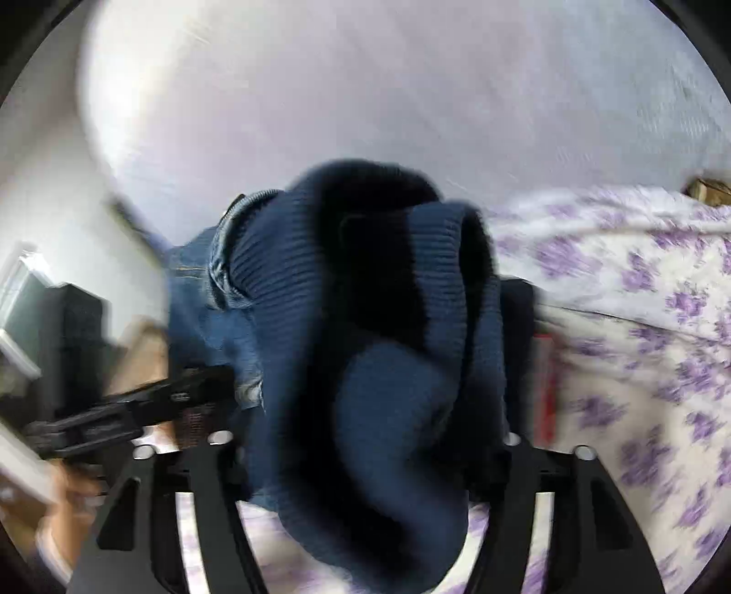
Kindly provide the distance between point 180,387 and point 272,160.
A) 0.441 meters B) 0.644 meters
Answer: A) 0.441 meters
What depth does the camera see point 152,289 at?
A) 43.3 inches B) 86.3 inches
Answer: A) 43.3 inches
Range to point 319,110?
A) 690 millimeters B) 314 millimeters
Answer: B) 314 millimeters
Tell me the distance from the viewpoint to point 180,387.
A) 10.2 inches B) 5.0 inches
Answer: B) 5.0 inches
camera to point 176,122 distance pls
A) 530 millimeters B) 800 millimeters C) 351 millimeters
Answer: C) 351 millimeters
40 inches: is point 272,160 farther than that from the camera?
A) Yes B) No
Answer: B) No
